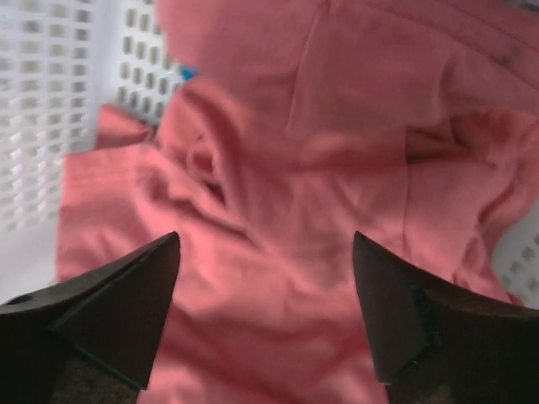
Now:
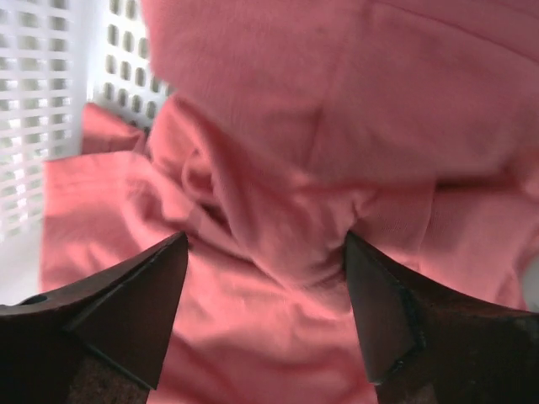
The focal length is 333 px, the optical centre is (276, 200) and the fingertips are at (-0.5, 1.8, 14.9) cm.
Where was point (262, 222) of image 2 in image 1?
[255, 198]
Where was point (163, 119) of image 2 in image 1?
[171, 110]
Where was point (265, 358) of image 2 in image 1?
[260, 328]
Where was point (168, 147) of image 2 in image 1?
[176, 135]
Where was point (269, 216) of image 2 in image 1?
[261, 193]
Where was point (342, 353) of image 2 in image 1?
[331, 324]
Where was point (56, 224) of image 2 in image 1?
[71, 212]
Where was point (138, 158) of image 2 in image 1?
[147, 149]
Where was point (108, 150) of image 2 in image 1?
[120, 145]
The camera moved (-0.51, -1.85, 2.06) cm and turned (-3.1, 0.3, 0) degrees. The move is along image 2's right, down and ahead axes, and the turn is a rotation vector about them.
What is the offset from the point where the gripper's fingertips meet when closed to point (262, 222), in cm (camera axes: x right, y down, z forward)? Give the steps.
In image 1: (255, 198)
Lens distortion: small
Corrected for the turn = (255, 198) rotated by (3.1, -0.3, 0) degrees = (253, 180)
Shift in y = 180 - 222 = -42 px
Pixels from centre = 180 - 200 = -20 px
Depth = (focal length × move down - pixels from centre × move ahead) / shift = (333 × (-1.85) - (-20) × 2.06) / (-42) = (-616.05 - (-41.2)) / (-42) = -574.85 / (-42) = 13.7 cm
Right of the camera = (x - centre x) × depth / focal length = (262 - 276) × 13.7 / 333 = -0.6 cm
Down from the camera = (y - centre y) × depth / focal length = (222 - 200) × 13.7 / 333 = 0.9 cm
From the fingertips = (right, down, depth) - fingertips = (-0.6, 0.9, 13.7) - (-0.5, 1.8, 14.9) = (-0.1, -0.9, -1.2) cm
Between the fingers? maybe
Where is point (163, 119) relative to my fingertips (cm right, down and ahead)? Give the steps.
In image 1: (171, 110)
Lens distortion: small
Corrected for the turn = (171, 110) rotated by (3.1, -0.3, 0) degrees = (167, 90)
Shift in y = 90 - 119 = -29 px
Pixels from centre = 90 - 200 = -110 px
Depth = (focal length × move down - pixels from centre × move ahead) / shift = (333 × (-1.85) - (-110) × 2.06) / (-29) = (-616.05 - (-226.6)) / (-29) = -389.45 / (-29) = 13.4 cm
Right of the camera = (x - centre x) × depth / focal length = (163 - 276) × 13.4 / 333 = -4.5 cm
Down from the camera = (y - centre y) × depth / focal length = (119 - 200) × 13.4 / 333 = -3.3 cm
From the fingertips = (right, down, depth) - fingertips = (-4.5, -3.3, 13.4) - (-0.5, 1.8, 14.9) = (-4.0, -5.1, -1.5) cm
Between the fingers? no
